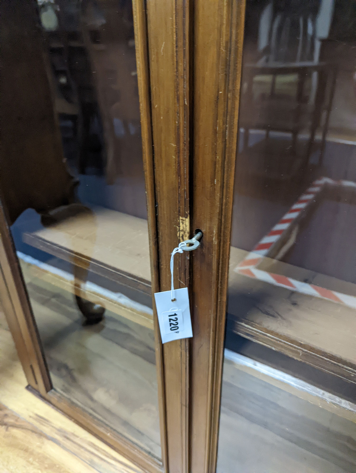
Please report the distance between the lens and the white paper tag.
40.4 cm

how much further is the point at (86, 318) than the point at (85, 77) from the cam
17.0 cm

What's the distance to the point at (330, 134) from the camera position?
37.1 cm

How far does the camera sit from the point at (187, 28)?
30.9 cm

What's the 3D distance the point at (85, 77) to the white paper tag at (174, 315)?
24.9 cm

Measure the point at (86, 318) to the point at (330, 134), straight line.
39.9 cm

